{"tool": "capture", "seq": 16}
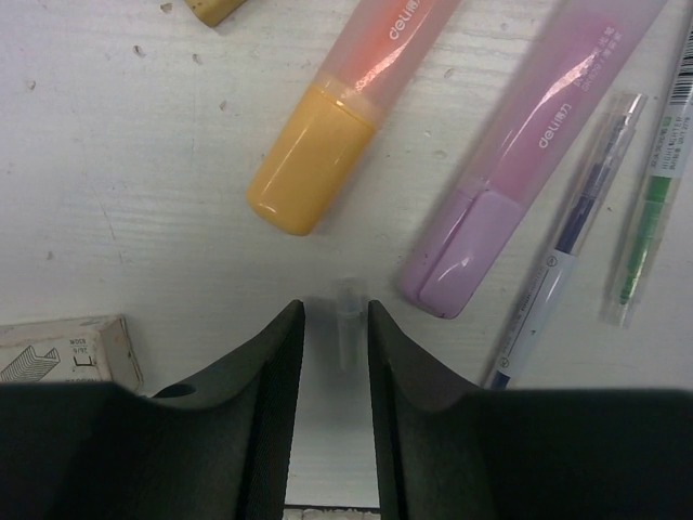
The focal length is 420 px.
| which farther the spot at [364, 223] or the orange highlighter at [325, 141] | the spot at [364, 223] |
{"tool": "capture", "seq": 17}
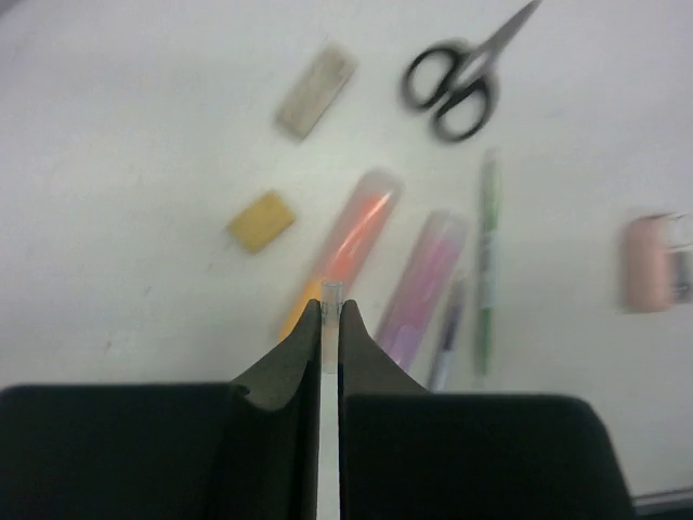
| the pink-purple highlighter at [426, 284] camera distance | 27 centimeters |
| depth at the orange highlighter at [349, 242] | 25 centimeters |
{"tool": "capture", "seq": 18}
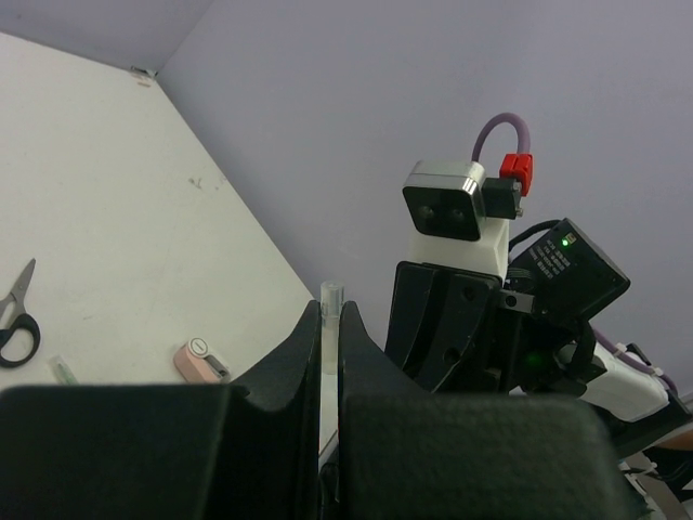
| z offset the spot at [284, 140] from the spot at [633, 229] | 15 centimeters |
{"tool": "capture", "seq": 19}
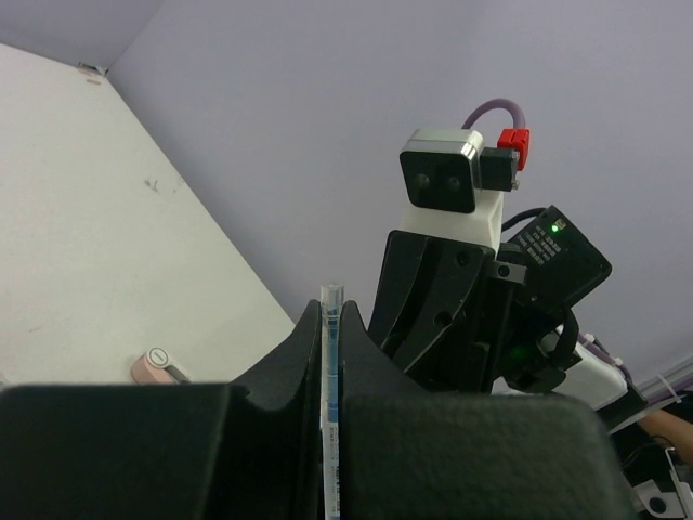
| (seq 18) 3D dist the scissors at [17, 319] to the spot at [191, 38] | 67 centimeters |
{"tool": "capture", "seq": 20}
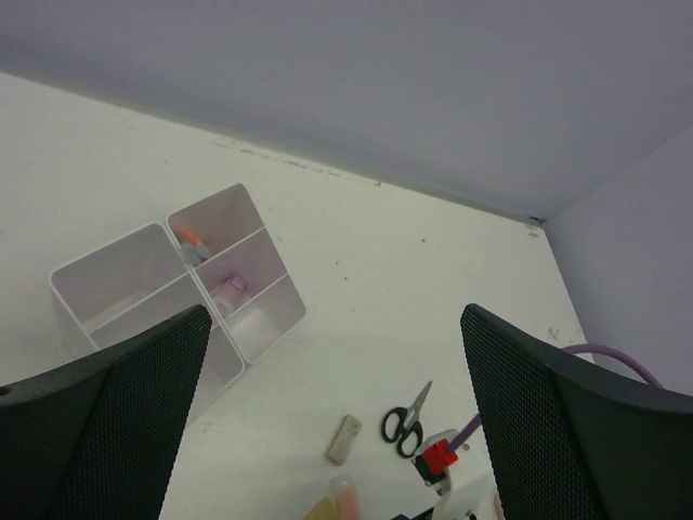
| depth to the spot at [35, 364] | 38 centimeters |
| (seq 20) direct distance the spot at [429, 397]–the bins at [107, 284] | 42 centimeters |
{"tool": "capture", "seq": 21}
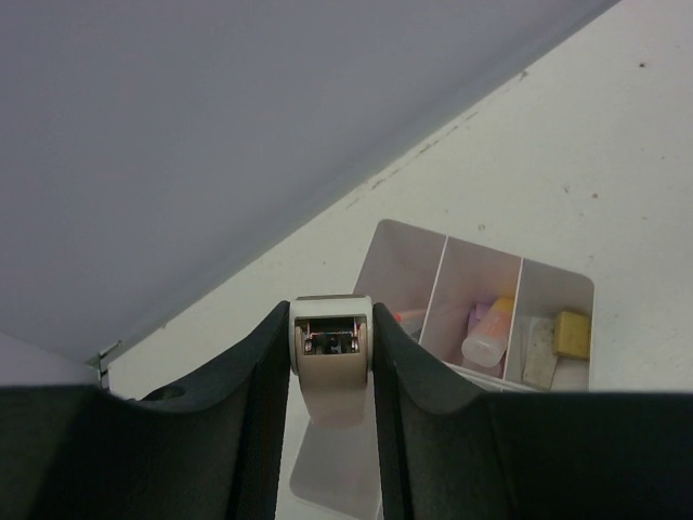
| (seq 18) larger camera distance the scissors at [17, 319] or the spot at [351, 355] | the scissors at [17, 319] |
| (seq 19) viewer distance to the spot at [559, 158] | 66 centimeters |
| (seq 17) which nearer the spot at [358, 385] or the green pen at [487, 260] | the spot at [358, 385] |
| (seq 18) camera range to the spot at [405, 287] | 24 centimeters |
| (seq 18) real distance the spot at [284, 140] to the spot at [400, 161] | 23 centimeters |
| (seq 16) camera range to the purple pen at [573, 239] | 14 centimeters |
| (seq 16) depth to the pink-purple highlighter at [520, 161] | 13 centimeters |
